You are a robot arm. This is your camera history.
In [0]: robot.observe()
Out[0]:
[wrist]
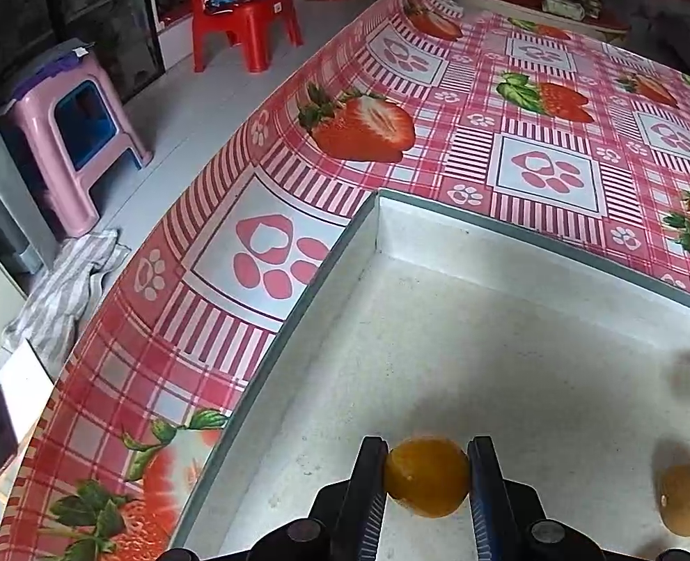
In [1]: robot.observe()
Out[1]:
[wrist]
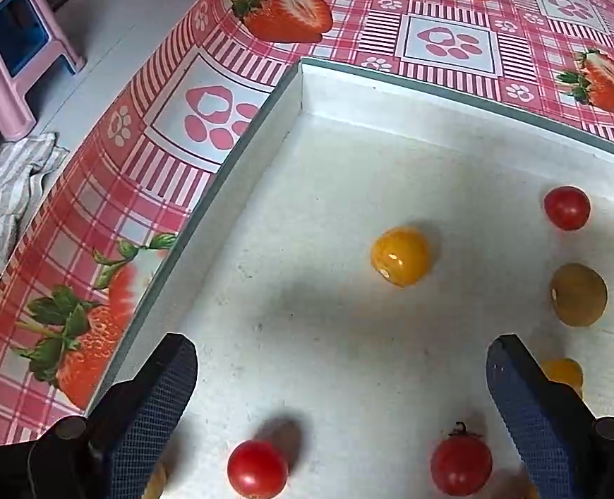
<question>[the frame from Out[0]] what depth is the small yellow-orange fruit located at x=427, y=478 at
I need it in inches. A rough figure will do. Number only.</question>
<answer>4</answer>
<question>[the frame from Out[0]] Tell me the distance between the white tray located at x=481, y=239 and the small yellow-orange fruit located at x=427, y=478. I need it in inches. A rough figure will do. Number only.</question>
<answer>4</answer>
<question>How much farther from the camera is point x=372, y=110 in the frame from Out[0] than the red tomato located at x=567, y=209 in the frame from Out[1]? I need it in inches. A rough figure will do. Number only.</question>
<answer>4</answer>
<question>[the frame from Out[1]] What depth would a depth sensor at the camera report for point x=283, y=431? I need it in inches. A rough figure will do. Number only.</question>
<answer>6</answer>
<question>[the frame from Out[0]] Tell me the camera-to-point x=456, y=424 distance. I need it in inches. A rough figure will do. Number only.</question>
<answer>6</answer>
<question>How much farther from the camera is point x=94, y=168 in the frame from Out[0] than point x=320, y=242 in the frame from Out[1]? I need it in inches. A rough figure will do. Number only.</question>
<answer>35</answer>
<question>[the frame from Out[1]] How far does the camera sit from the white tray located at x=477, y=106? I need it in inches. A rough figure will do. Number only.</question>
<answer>8</answer>
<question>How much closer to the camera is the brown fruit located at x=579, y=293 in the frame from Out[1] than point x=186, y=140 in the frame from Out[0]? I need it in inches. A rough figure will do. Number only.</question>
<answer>47</answer>
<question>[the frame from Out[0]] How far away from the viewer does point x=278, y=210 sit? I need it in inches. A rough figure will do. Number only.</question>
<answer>8</answer>
